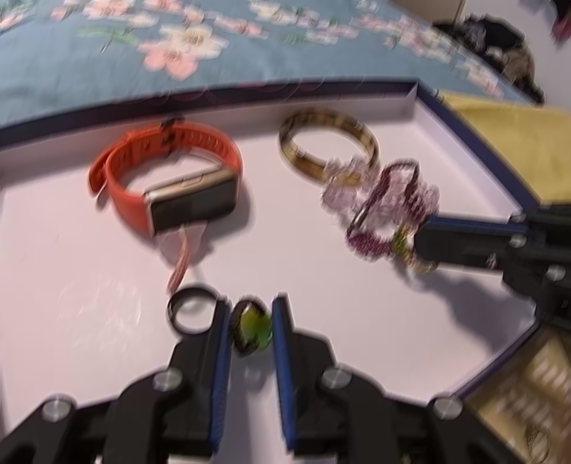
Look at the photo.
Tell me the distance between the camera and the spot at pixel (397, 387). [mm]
135 mm
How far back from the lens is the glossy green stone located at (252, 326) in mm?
126 mm
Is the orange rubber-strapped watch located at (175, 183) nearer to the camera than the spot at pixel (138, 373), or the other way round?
the spot at pixel (138, 373)
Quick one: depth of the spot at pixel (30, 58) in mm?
314 mm
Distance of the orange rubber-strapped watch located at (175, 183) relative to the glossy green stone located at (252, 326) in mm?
66 mm
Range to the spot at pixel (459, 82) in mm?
583 mm
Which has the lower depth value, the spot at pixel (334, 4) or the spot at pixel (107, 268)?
the spot at pixel (107, 268)
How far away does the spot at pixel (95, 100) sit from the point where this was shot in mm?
317 mm
